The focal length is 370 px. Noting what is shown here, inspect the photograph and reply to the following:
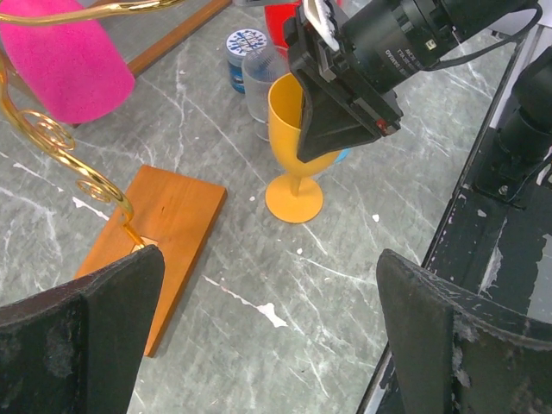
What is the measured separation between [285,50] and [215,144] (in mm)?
159

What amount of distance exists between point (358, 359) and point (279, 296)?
107mm

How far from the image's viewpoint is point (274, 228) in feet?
1.517

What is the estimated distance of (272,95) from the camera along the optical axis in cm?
35.0

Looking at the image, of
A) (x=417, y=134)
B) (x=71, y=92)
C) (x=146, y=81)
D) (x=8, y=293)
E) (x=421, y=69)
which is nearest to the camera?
(x=421, y=69)

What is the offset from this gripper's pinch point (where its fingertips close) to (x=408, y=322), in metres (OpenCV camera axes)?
(0.042, 0.016, -0.039)

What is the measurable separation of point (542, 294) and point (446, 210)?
0.140 metres

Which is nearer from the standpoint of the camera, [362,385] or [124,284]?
[124,284]

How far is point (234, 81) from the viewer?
1.853ft

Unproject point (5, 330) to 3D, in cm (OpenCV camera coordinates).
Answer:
(-4.9, 2.3, 6.8)

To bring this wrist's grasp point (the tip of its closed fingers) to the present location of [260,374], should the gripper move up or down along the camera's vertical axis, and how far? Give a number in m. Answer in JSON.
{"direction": "down", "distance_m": 0.155}

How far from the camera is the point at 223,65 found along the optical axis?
60.5cm

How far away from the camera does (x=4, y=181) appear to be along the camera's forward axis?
1.673 ft

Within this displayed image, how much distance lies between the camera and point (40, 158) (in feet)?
1.730

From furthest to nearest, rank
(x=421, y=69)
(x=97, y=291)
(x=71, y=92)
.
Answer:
(x=71, y=92)
(x=421, y=69)
(x=97, y=291)

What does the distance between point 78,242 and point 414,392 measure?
1.493 ft

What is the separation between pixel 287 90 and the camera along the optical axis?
361 millimetres

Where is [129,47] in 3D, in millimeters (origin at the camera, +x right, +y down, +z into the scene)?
(-246, -268, 630)

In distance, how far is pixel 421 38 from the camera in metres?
0.224

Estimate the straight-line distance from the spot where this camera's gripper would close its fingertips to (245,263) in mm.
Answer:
298

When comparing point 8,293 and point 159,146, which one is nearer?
point 8,293

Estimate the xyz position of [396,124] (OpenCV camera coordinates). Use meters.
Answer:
(0.088, -0.060, 0.271)

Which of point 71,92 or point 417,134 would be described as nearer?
point 71,92

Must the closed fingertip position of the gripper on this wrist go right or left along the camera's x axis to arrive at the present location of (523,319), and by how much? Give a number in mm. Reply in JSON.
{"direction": "right", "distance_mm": 56}

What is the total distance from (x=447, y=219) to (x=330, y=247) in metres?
0.153

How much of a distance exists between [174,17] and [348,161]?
0.424 meters

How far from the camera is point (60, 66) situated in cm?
30.8
